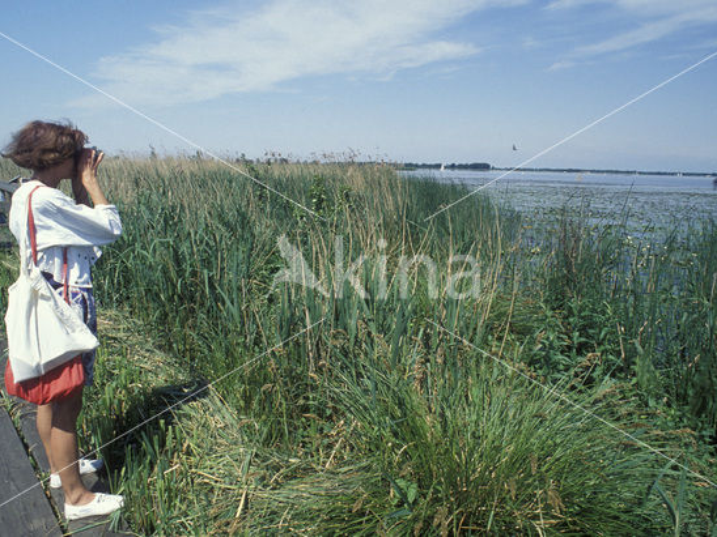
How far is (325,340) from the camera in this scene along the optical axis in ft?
8.78

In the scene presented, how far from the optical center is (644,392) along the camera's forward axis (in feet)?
8.74

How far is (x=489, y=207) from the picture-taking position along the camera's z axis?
7.55 metres

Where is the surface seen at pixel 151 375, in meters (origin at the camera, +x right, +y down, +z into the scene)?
(-1.28, 0.66, 3.20)

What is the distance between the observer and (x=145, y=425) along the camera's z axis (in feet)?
8.68

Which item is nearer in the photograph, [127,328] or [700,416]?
[700,416]

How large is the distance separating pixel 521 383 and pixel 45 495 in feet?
7.12

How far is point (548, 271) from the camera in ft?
13.7

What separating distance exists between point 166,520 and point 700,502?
199cm

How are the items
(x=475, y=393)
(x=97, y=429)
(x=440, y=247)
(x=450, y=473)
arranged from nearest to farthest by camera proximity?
(x=450, y=473), (x=475, y=393), (x=97, y=429), (x=440, y=247)

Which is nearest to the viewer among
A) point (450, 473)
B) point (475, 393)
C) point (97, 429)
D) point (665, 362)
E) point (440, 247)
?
point (450, 473)

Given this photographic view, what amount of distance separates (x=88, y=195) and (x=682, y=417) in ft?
10.2

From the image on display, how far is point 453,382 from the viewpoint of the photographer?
2286 millimetres

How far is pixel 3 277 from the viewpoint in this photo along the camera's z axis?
516 cm

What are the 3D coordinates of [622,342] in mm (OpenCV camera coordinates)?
(1610, 456, 3068)

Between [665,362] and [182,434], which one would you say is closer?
[182,434]

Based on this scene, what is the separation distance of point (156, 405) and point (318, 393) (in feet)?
3.08

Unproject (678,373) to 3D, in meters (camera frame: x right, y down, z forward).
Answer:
(1.82, 0.60, 2.85)

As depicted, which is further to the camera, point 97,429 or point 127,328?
point 127,328

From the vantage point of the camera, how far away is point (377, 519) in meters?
1.69

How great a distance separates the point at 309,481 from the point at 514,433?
2.58 ft

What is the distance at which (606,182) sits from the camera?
3377 centimetres

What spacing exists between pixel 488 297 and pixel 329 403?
1.15m
